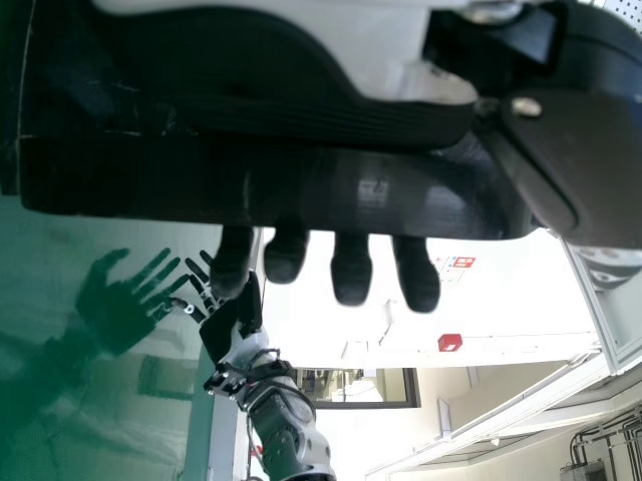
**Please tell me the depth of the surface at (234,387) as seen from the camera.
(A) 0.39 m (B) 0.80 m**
A

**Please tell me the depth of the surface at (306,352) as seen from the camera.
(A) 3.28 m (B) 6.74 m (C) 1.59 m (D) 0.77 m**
C

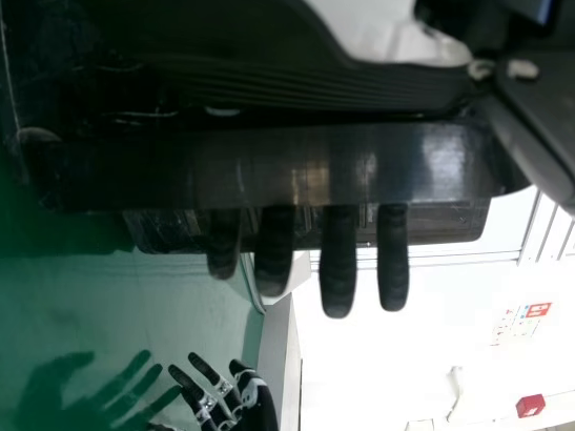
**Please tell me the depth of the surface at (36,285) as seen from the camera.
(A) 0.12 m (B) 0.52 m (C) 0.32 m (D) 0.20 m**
D

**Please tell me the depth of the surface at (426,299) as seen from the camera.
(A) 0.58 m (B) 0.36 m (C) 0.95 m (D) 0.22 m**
C

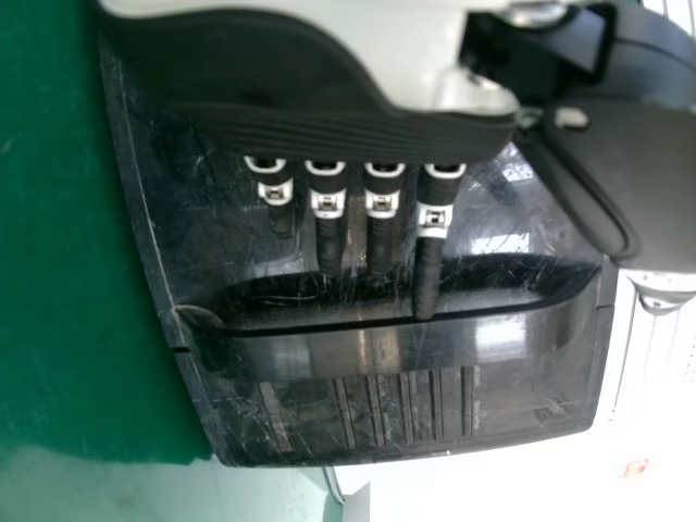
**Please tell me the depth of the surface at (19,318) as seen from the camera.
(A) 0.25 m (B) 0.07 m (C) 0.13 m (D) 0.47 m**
C

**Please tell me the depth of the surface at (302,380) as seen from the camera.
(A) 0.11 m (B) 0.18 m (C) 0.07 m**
B

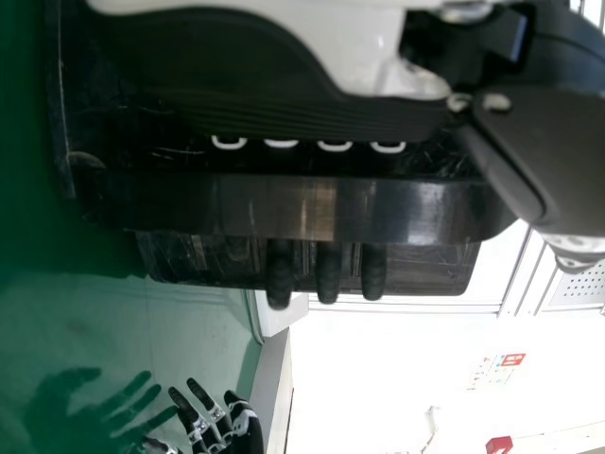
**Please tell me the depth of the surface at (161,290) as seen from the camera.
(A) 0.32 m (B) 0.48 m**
A

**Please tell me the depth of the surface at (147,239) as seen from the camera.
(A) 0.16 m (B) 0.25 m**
B

